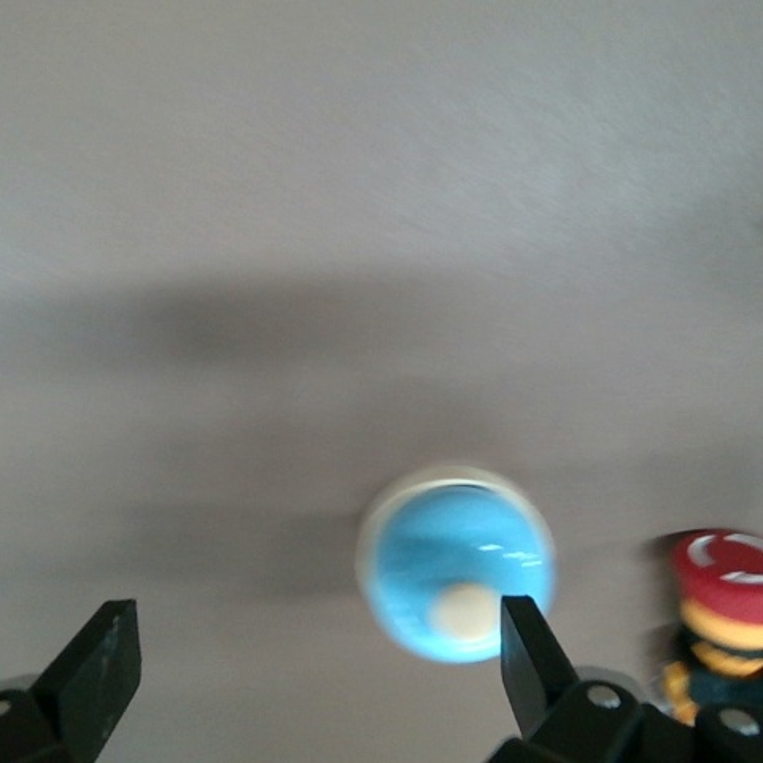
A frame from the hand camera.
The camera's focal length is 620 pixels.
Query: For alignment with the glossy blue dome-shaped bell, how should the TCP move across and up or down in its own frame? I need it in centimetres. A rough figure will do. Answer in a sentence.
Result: Centering the claw on the glossy blue dome-shaped bell means moving it 4 centimetres right and 1 centimetre up.
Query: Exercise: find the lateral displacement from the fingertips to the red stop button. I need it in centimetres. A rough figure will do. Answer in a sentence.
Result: The left-right offset of the red stop button with respect to the end effector is 13 centimetres right.
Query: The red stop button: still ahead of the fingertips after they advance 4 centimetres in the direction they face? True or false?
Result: False.
